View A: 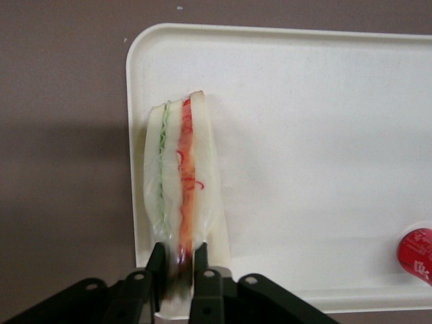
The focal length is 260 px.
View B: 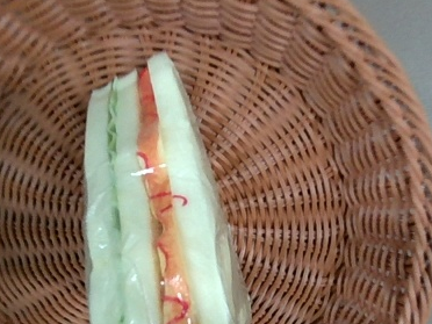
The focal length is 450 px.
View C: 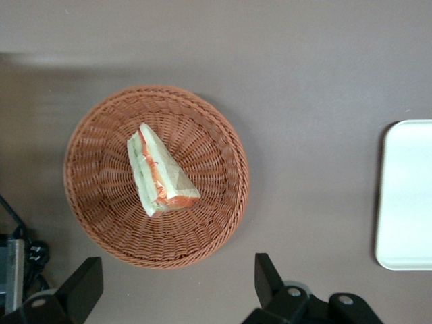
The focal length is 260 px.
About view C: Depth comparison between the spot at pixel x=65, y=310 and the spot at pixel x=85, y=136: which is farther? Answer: The spot at pixel x=85, y=136.
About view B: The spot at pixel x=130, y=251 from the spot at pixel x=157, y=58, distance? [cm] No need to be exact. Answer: About 10 centimetres.
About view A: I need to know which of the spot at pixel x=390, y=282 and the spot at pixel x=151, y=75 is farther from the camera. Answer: The spot at pixel x=390, y=282.
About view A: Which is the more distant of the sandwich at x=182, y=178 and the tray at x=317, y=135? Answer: The tray.
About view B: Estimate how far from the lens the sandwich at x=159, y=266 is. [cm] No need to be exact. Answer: About 16 centimetres.
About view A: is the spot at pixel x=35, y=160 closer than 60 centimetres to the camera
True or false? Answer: True.
